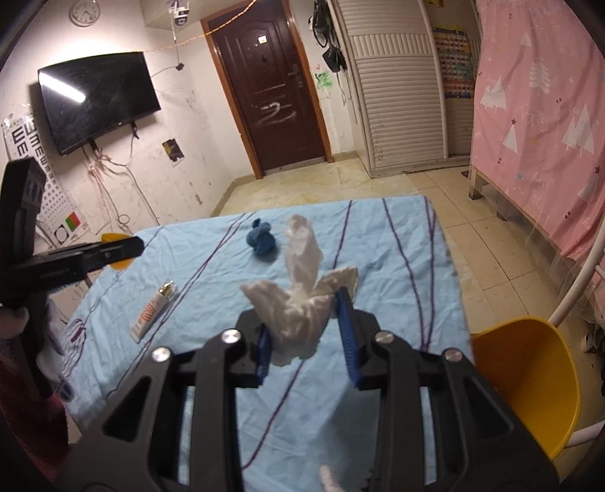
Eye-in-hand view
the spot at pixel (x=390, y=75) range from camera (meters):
1.4
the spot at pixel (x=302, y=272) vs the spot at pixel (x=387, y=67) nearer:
spot at pixel (x=302, y=272)
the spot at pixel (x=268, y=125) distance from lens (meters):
2.3
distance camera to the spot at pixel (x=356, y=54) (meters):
1.3
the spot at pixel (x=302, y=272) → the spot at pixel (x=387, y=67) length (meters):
1.9
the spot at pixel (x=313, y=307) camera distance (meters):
0.1
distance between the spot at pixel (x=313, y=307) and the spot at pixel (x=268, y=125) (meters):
2.5
